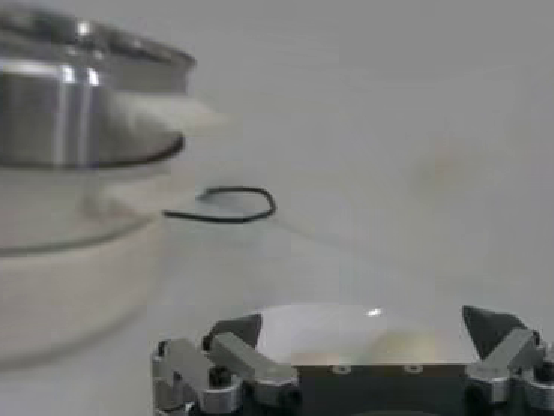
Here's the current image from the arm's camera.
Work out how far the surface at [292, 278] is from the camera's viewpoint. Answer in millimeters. approx. 577mm
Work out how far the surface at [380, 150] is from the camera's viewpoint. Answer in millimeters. approx. 627mm
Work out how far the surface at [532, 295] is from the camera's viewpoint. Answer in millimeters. approx. 593mm
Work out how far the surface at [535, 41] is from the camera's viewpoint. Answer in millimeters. approx. 539mm
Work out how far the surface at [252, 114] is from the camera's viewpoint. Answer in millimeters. approx. 680mm
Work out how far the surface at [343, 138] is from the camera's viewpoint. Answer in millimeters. approx. 642mm
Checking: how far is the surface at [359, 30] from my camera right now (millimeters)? approx. 610mm
